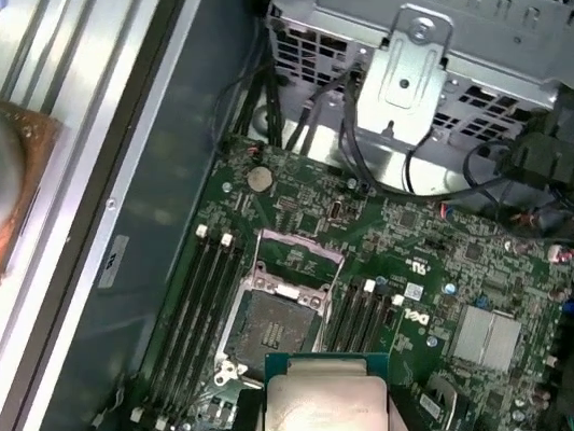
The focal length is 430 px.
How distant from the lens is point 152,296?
1.031 ft

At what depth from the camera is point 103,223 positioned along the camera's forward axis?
197mm

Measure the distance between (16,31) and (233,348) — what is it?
1.121 ft

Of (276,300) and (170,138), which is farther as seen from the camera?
(276,300)

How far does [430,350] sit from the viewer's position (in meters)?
0.328

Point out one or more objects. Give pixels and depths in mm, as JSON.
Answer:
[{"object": "motherboard", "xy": [433, 244], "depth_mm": 334}]

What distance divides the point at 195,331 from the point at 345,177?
0.170 meters

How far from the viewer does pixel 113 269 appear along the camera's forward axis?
0.237m

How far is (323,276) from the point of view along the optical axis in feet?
1.109

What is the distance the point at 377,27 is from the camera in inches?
10.86

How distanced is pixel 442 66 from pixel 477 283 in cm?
16.9

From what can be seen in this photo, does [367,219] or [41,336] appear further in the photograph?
[367,219]

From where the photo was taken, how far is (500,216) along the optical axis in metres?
0.336

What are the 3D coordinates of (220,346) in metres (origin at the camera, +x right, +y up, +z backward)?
(-0.052, -0.103, -0.332)

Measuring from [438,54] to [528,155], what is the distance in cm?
8.6

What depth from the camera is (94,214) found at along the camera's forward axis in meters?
0.197

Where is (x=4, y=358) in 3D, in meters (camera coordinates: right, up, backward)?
(-0.239, -0.121, -0.361)

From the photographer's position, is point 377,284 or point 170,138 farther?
point 377,284
